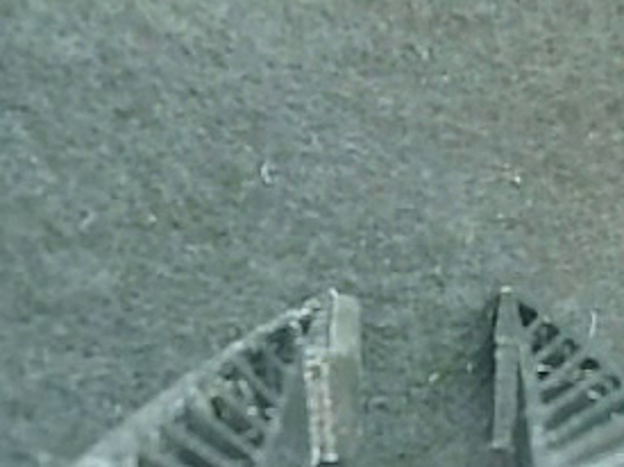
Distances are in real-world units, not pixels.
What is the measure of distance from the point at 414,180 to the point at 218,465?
42 mm

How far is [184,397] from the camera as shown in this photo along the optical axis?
11.2 centimetres

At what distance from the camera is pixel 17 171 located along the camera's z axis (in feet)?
0.408

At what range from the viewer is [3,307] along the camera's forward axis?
128 mm

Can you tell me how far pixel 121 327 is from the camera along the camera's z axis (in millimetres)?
128

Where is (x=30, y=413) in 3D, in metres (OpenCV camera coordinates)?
(-0.034, 0.022, 0.131)

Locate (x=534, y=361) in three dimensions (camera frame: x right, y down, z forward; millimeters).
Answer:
(26, 15, 117)

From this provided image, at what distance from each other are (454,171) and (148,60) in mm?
39

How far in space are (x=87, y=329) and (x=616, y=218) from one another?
0.066 meters

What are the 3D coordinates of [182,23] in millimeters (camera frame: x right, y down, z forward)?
(-15, -25, 124)

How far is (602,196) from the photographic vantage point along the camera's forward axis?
0.126 meters

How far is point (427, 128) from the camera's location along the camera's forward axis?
126mm

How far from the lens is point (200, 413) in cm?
11.1

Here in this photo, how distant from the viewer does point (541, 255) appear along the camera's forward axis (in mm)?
127

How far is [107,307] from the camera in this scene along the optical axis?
12.7cm

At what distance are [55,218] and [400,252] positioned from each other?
41 mm
